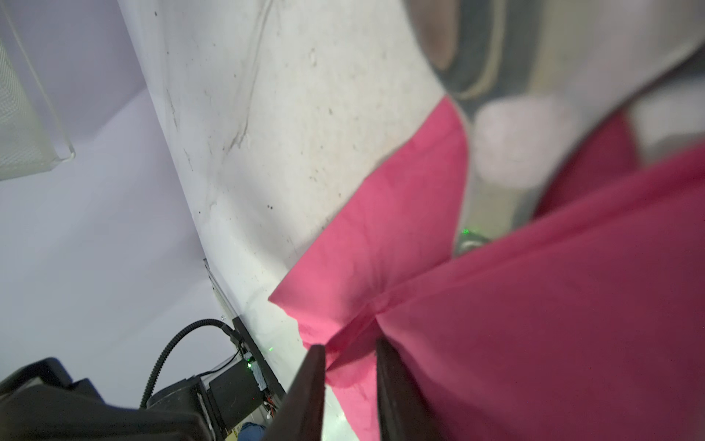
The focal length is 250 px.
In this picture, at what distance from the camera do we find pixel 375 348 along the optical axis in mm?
93

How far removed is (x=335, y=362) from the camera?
3.85 inches

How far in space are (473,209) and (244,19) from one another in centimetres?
11.0

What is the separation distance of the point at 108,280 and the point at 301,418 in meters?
0.611

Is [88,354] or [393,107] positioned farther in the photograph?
[88,354]

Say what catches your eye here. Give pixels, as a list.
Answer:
- pink napkin (496, 305)

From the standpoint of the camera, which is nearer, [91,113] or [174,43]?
[174,43]

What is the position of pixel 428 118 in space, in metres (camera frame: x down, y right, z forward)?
(-0.020, 0.018, 0.054)

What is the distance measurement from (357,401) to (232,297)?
1.081ft

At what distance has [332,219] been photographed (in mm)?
96

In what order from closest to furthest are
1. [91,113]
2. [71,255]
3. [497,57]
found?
[497,57], [91,113], [71,255]

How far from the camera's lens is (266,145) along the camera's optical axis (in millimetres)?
119

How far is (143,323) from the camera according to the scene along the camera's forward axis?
53.2cm

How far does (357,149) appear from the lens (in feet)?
0.242

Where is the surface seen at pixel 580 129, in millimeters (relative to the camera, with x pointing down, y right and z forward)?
(-12, 35, 38)

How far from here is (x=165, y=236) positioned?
0.509 meters

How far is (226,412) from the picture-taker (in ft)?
1.004

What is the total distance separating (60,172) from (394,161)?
58.1cm
